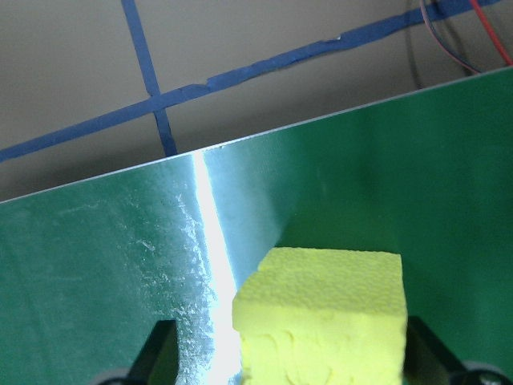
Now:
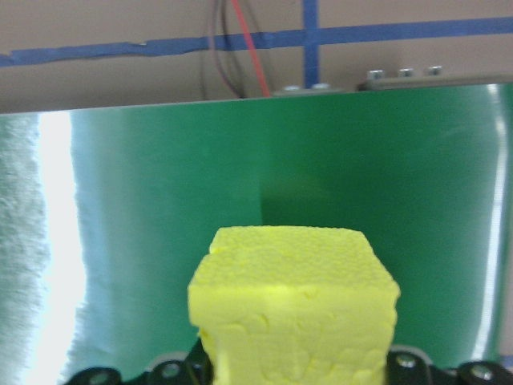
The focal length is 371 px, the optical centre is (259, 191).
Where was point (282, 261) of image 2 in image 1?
moved
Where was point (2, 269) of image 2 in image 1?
hidden
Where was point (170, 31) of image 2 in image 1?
[367, 16]
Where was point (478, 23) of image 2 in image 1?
out of view
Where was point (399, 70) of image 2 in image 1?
out of view
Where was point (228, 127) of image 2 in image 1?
[501, 103]
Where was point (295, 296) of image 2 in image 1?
moved
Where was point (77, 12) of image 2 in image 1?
[265, 23]
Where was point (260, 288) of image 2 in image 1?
moved
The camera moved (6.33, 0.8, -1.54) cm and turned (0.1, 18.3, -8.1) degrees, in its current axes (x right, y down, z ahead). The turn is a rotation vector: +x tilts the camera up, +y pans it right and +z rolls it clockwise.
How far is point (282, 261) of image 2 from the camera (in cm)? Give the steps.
Same point in image 1: it moved, so can't triangulate
Estimated depth ≈ 13.2 cm
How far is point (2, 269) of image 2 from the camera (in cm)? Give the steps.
Same point in image 1: hidden, so can't triangulate
Estimated depth ≈ 19.7 cm
